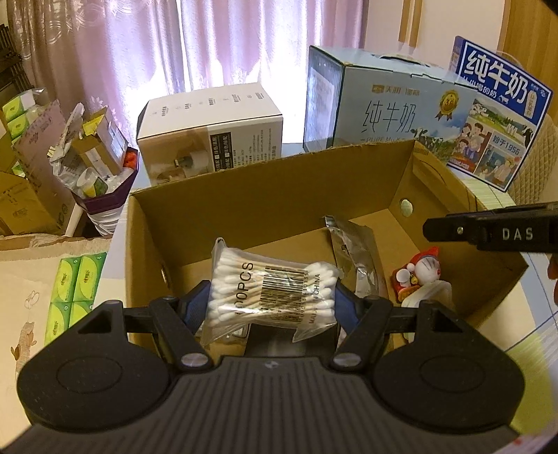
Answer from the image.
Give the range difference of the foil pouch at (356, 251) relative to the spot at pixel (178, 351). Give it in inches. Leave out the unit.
7.5

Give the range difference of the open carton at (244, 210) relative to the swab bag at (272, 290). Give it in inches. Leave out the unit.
5.3

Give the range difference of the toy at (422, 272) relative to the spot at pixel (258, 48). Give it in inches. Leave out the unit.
-29.7

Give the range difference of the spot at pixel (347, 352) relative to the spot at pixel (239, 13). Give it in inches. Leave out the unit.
-31.7

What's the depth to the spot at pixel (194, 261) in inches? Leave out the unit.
12.0

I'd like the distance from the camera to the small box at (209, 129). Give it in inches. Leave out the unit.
11.1

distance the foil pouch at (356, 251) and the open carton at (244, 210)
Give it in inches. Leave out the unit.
4.8

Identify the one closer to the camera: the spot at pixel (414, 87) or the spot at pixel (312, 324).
spot at pixel (312, 324)

